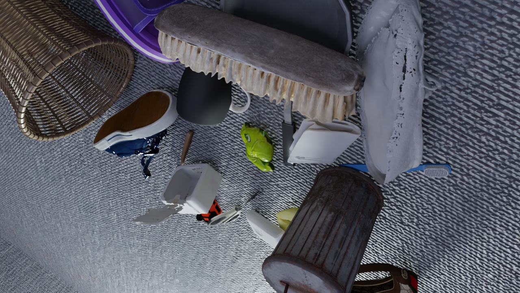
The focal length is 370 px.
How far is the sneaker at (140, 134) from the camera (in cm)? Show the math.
Edge pixels: (162, 89), (120, 157)
True span across the view ≈ 16.3 cm
Apparent span = sqrt((162 - 120)^2 + (157 - 89)^2) = 80 px
Distance from the camera = focal length * true span / apparent span = 370 * 16.3 / 80 = 75.4 cm
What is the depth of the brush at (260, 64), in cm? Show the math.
Edge pixels: (156, 16), (356, 97)
True span across the view ≈ 26.2 cm
Apparent span = sqrt((356 - 156)^2 + (97 - 16)^2) = 216 px
Distance from the camera = focal length * true span / apparent span = 370 * 26.2 / 216 = 44.9 cm
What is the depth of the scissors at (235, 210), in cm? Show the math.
Edge pixels: (207, 223), (262, 191)
True span across the view ≈ 13.6 cm
Apparent span = sqrt((262 - 207)^2 + (223 - 191)^2) = 64 px
Distance from the camera = focal length * true span / apparent span = 370 * 13.6 / 64 = 78.6 cm
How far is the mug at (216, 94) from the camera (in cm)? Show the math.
Edge pixels: (176, 97), (250, 97)
True span across the view ≈ 11.8 cm
Apparent span = 250 - 176 = 74 px
Distance from the camera = focal length * true span / apparent span = 370 * 11.8 / 74 = 59.0 cm
